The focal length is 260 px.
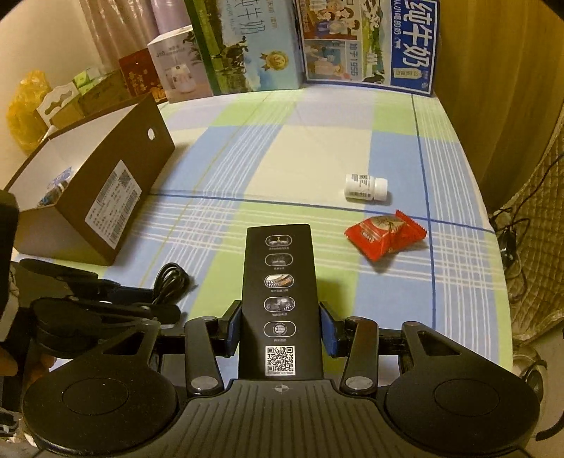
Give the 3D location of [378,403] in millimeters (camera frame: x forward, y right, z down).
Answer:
(52, 23, 38)

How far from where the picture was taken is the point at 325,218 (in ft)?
0.92

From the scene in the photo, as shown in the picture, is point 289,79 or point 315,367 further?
point 289,79

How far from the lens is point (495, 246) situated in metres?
0.23

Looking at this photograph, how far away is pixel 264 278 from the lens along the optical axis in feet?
0.46

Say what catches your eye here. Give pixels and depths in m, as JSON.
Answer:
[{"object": "tall black shaver carton", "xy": [279, 282], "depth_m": 0.138}, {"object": "white label", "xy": [102, 197], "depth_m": 0.263}, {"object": "red foil snack packet", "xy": [384, 236], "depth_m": 0.225}, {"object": "small white pill bottle", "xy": [367, 189], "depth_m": 0.269}]

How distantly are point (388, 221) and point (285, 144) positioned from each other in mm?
208

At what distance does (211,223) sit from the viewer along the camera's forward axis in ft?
0.99

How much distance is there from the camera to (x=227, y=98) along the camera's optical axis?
0.51m

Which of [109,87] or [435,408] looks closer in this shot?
[435,408]

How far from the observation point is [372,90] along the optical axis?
0.46 metres

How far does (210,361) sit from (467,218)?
0.31 metres

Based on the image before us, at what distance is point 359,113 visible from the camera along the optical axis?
403 mm

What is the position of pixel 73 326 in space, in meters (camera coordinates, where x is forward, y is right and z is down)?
(0.109, -0.116, 0.046)

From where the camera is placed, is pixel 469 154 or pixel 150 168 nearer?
pixel 150 168

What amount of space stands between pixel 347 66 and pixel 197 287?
502 mm

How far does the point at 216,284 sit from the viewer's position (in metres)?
0.25

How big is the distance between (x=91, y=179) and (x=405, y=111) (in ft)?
1.63
